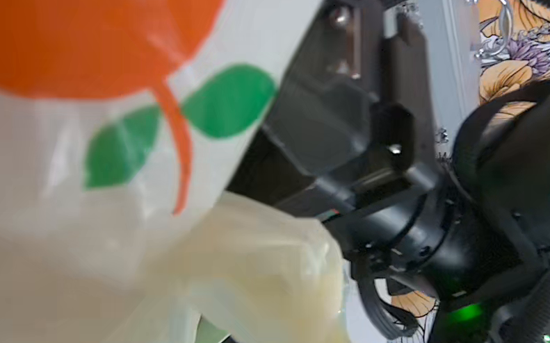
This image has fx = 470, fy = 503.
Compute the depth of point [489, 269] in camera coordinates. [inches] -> It's roughly 8.3in from the lens.
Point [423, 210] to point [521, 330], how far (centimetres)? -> Just about 7.2cm.
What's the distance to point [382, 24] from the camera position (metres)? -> About 0.157m from the camera.
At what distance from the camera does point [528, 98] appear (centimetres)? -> I'd estimate 18.9cm.
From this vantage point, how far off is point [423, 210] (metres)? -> Depth: 0.179m.
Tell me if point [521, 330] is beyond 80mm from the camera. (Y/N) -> Y
